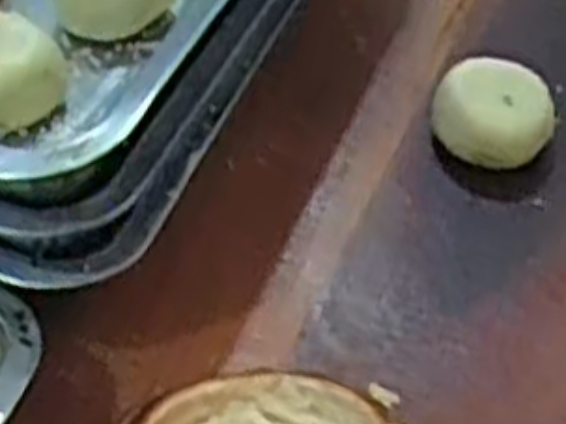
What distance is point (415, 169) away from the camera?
1.901 ft

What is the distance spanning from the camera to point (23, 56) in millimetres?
464

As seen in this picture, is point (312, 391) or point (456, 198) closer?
point (312, 391)

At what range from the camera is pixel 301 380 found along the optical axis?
469 millimetres

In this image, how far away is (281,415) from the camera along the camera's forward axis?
0.463 meters

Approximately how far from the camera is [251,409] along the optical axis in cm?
46.1

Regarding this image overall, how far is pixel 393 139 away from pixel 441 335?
0.110 metres

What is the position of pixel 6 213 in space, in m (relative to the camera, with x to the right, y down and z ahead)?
(-0.096, 0.001, 0.429)

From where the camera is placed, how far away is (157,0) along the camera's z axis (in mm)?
528

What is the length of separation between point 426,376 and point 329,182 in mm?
109

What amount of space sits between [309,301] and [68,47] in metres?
0.146

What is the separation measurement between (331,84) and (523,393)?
0.192 metres

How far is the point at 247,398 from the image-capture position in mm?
463

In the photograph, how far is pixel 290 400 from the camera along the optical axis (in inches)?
18.34

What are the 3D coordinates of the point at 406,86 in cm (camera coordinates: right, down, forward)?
(5.9, -6.0, 61.1)

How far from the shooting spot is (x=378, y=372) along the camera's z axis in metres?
0.497

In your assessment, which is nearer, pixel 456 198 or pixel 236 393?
pixel 236 393

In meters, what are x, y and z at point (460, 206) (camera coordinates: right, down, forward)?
(0.079, -0.002, 0.571)

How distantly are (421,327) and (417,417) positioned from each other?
0.049m

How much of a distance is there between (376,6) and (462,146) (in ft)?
0.312
